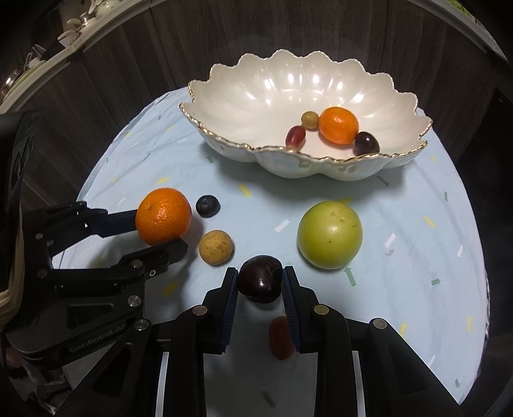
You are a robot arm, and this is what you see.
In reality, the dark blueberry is 0.9 inches wide.
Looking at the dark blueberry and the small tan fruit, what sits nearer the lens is the small tan fruit.
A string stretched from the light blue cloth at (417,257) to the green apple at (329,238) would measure 4.0 inches.
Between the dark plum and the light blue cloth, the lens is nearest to the dark plum.
